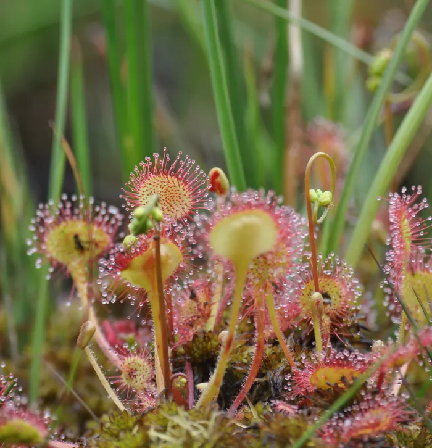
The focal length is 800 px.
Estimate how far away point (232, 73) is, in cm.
17.4
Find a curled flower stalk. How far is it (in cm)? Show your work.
Location: (315, 221)
Edge pixels: (317, 348), (319, 152)
Size in pixels = √((319 − 317)² + (348 − 152)²) = 196 px
True size ≈ 2.9 cm
Depth = focal length × true size / size in pixels = 800 × 2.9 / 196 = 11.8 cm
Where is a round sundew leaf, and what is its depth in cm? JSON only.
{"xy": [244, 236], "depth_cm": 10.3}
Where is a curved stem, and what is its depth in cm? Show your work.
Location: (228, 343)
Edge pixels: (207, 403), (247, 263)
Size in pixels = √((247 − 207)² + (403 − 263)²) = 146 px
True size ≈ 2.0 cm
Depth = focal length × true size / size in pixels = 800 × 2.0 / 146 = 11.0 cm
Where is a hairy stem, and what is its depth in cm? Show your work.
Location: (162, 318)
Edge pixels: (157, 226), (168, 395)
Size in pixels = √((168 − 157)² + (395 − 226)²) = 169 px
True size ≈ 2.4 cm
Depth = focal length × true size / size in pixels = 800 × 2.4 / 169 = 11.4 cm
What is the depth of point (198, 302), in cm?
13.2
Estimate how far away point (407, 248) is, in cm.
12.0
